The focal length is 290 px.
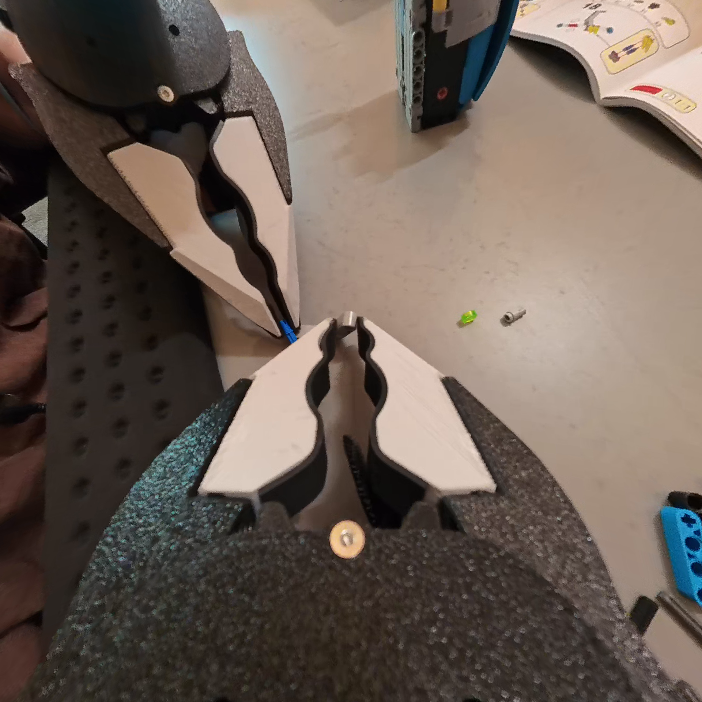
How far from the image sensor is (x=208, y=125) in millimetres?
140

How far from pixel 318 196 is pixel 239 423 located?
7.46 inches

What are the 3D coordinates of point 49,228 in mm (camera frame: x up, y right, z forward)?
(93, -229, 224)

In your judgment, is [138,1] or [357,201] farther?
[357,201]

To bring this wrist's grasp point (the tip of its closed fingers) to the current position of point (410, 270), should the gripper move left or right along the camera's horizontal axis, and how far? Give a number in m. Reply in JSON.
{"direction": "right", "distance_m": 0.037}

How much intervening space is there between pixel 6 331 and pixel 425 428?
0.326 m

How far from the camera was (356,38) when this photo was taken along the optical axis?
0.887 feet

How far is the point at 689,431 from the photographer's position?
12.7cm

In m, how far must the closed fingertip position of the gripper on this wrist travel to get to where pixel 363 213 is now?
0.094

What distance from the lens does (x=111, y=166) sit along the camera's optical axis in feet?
0.386

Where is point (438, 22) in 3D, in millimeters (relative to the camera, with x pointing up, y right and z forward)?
(176, 47, 158)

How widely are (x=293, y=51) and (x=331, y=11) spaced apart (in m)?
0.063

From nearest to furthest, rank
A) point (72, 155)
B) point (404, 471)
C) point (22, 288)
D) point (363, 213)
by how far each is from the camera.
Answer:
point (404, 471) → point (72, 155) → point (363, 213) → point (22, 288)

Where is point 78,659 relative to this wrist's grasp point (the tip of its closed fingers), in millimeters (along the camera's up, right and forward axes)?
(-59, -38, -111)

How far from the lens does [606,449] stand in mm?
131

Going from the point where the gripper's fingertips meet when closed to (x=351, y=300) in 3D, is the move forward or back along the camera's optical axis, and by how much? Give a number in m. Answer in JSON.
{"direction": "forward", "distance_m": 0.028}

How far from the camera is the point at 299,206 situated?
214 millimetres

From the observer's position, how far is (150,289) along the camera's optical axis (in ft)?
0.615

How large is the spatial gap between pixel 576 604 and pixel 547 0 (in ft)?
1.246

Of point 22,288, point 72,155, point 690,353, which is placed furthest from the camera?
point 22,288

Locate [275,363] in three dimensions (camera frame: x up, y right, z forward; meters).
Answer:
(-0.004, -0.026, 0.102)

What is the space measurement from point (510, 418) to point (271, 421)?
11.8 cm

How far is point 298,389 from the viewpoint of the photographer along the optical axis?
0.090m

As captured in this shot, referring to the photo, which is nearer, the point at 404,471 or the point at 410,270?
the point at 404,471

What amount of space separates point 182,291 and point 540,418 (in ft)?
0.709

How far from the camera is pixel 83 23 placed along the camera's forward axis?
10.6 centimetres
